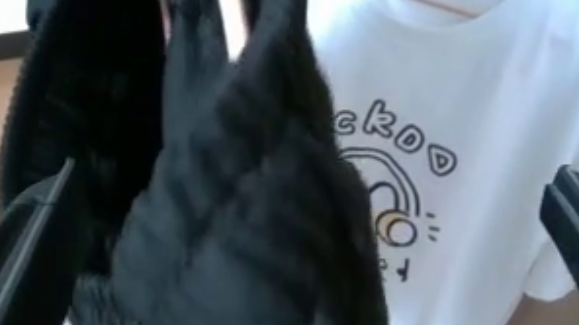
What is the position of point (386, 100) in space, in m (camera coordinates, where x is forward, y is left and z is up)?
(0.671, -0.101, 0.063)

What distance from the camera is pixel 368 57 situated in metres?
0.652

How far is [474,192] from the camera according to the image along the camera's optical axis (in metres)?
0.706

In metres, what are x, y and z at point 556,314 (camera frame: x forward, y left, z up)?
(0.885, -0.380, -0.216)

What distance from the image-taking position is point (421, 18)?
0.606m

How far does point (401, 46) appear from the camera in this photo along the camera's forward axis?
2.068ft

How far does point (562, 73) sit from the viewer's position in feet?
1.929

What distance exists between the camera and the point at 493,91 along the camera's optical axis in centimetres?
62.9

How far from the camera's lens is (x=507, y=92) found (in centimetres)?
62.3

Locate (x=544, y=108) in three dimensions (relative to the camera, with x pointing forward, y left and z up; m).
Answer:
(0.613, -0.244, 0.051)

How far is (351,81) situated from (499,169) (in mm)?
184

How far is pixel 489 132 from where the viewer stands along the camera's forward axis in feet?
2.165

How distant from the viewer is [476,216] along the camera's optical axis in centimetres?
72.5
